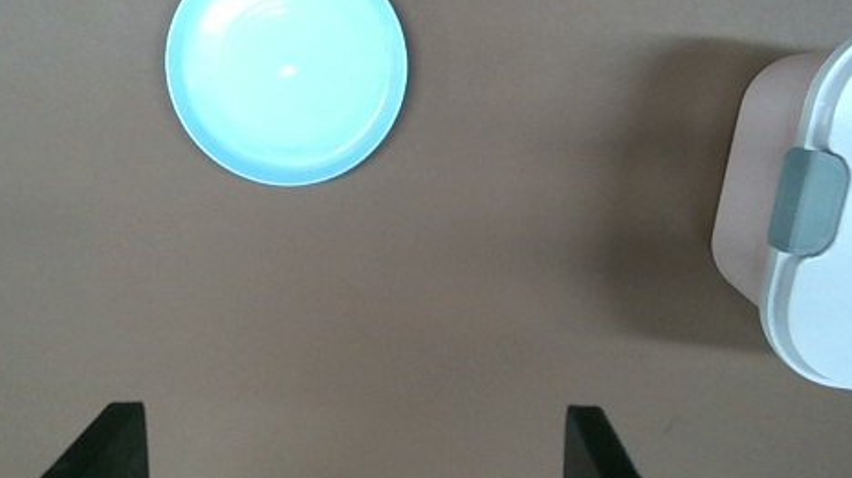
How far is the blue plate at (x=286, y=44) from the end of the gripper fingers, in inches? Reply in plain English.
Straight-line range from the fingertips to the blue plate at (x=286, y=44): 17 inches.
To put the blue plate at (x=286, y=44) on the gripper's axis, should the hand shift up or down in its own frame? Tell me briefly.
The gripper should go up.
